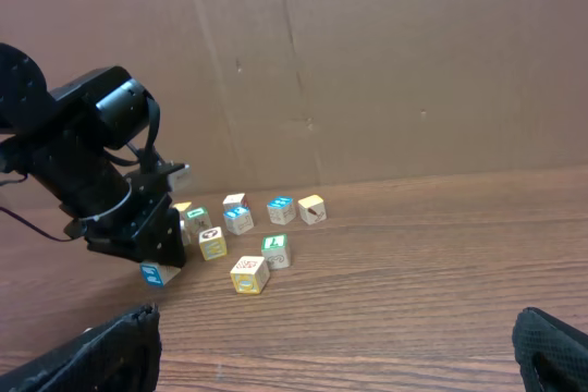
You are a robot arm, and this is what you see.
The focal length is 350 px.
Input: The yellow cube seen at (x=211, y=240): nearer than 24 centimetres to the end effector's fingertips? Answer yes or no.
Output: No.
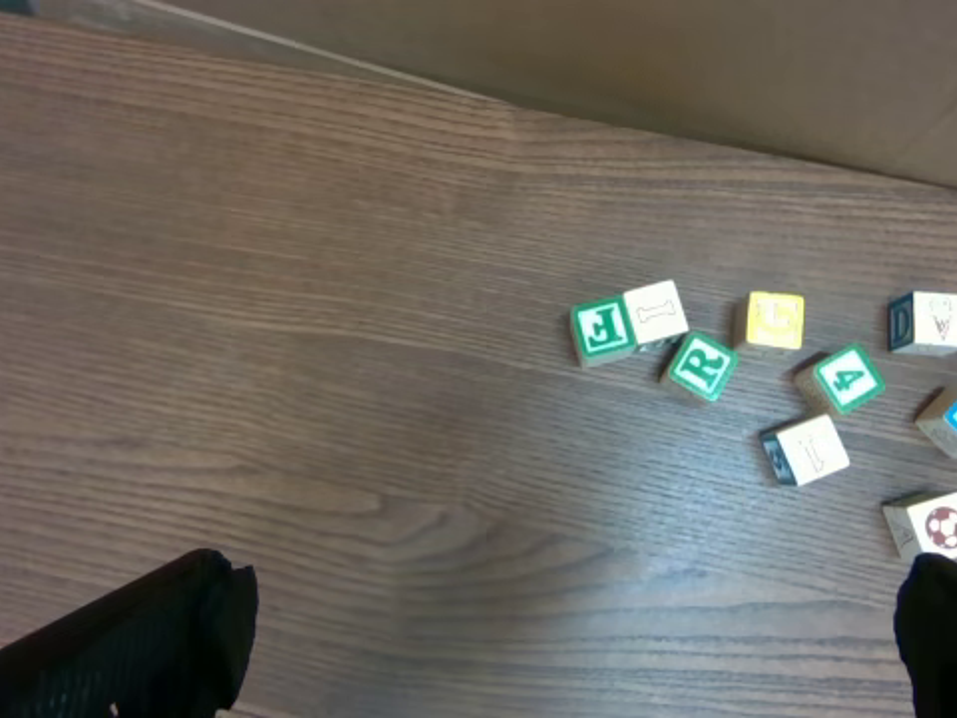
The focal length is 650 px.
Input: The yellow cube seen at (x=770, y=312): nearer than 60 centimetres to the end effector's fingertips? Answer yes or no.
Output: Yes.
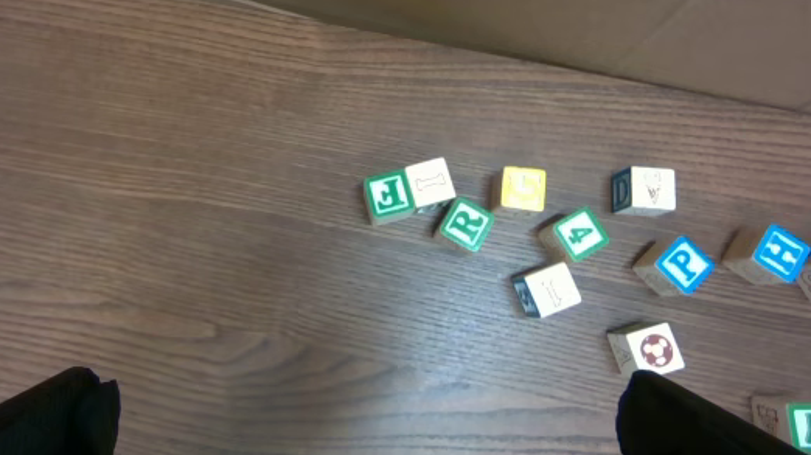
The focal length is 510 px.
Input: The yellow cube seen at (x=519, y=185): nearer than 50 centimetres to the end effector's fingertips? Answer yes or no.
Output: Yes.
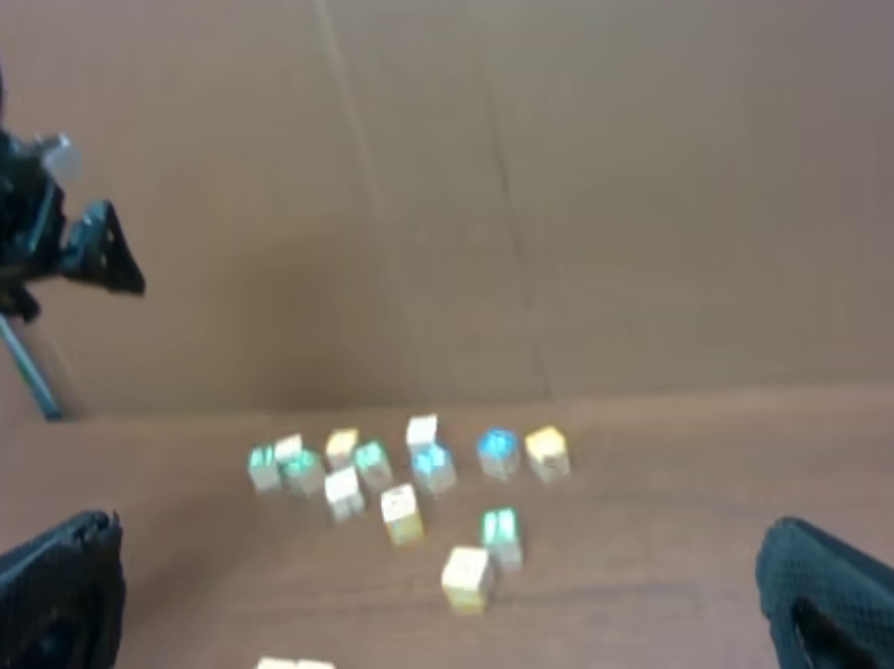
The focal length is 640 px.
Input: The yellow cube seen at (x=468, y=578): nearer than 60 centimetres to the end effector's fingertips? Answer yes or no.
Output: Yes.
